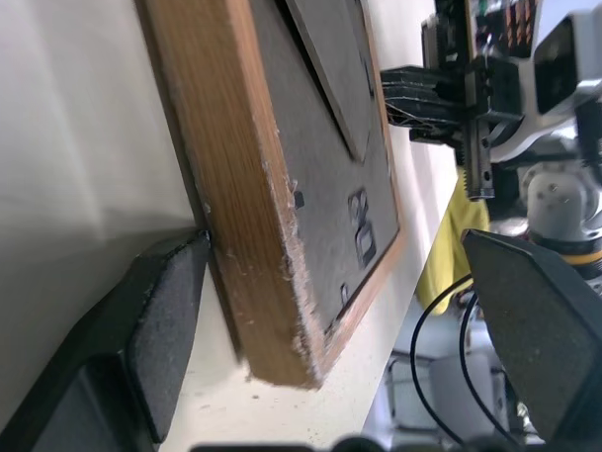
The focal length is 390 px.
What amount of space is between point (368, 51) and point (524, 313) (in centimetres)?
14.8

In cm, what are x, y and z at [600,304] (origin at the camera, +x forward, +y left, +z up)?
(6.4, -5.0, -1.3)

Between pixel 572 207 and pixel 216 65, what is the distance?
294 mm

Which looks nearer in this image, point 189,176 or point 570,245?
point 189,176

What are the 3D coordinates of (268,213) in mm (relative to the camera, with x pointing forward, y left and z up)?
(93, 8, 3)

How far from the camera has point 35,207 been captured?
6.9 centimetres

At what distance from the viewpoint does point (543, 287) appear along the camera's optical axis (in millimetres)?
71

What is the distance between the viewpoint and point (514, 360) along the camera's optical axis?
7.8cm

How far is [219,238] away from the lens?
0.101 meters

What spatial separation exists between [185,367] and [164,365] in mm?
11

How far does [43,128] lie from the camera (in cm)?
7.1

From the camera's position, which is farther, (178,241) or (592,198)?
(592,198)

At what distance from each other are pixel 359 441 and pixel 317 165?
81mm

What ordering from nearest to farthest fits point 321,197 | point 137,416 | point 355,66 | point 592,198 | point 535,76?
point 137,416
point 321,197
point 355,66
point 535,76
point 592,198

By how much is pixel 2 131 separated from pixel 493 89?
22.4cm

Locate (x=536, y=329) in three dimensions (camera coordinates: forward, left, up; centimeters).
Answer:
(7.2, -4.4, -2.0)

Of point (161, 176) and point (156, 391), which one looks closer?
point (156, 391)

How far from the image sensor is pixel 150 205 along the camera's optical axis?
3.51 inches

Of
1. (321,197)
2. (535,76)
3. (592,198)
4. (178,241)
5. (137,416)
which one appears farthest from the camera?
(592,198)

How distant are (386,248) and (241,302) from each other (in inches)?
4.00

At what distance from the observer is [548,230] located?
305 millimetres

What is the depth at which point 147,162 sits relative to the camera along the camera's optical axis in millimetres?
89

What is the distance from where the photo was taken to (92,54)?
0.261 feet
